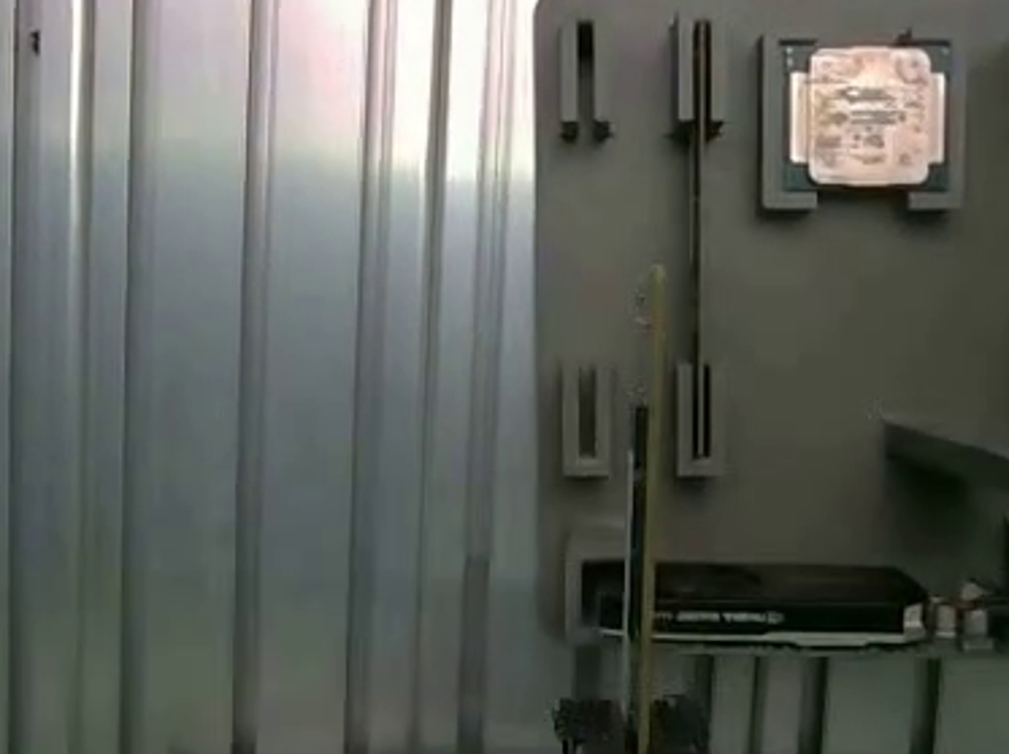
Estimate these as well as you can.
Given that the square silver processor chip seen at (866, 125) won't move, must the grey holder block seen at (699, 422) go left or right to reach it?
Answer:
right
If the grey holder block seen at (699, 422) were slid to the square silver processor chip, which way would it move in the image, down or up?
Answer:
up
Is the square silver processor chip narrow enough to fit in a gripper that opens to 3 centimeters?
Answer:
No
